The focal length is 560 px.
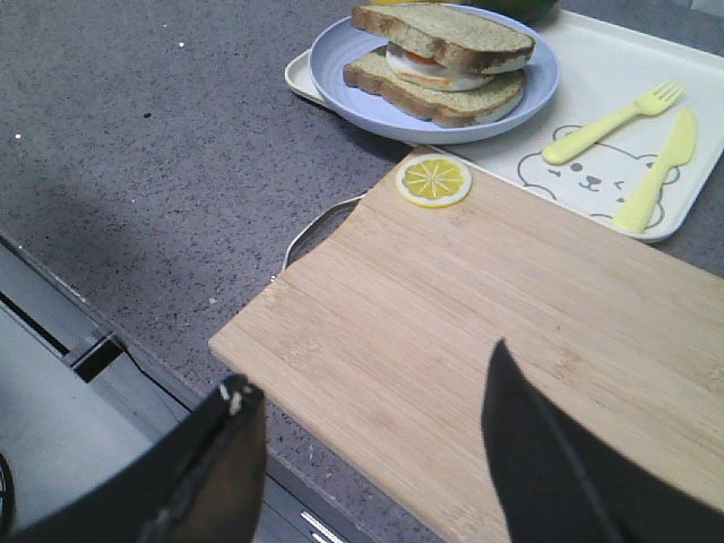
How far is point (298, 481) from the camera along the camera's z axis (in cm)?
31.7

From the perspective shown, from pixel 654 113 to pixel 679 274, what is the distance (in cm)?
18.7

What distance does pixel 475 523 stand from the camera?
0.924 ft

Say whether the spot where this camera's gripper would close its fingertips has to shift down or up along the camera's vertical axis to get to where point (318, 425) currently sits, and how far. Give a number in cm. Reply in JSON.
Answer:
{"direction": "down", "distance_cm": 6.3}

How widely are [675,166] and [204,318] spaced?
386 millimetres

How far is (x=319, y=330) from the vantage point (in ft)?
1.17

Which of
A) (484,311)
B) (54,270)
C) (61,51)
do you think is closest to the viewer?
(484,311)

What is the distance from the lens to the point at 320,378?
0.34m

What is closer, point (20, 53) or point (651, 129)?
point (651, 129)

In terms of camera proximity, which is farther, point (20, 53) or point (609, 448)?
point (20, 53)

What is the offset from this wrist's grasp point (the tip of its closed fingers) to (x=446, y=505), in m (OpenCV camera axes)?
(0.042, 0.095, 0.171)

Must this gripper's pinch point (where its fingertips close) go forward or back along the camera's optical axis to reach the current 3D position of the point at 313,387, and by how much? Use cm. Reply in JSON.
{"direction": "forward", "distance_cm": 21.6}

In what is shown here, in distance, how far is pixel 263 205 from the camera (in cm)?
45.2

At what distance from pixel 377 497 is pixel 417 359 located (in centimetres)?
8.1

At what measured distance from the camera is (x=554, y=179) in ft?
1.48

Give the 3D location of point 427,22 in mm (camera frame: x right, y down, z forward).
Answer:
(58, -202, 478)

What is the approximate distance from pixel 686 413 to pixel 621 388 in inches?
1.35

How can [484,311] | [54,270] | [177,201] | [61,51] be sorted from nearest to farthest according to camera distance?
1. [484,311]
2. [54,270]
3. [177,201]
4. [61,51]

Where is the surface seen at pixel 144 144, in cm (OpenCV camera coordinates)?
(-19.4, -10.3, 50.6)

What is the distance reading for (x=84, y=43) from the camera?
0.62 metres

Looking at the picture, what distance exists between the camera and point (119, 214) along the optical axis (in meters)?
0.45

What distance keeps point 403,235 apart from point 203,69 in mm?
317

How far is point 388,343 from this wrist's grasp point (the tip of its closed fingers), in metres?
0.23

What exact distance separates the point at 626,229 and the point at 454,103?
168mm

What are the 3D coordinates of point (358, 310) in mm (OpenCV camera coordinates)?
(0, 34, 364)

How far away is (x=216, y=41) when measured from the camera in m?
0.61

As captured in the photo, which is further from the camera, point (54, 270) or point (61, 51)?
point (61, 51)
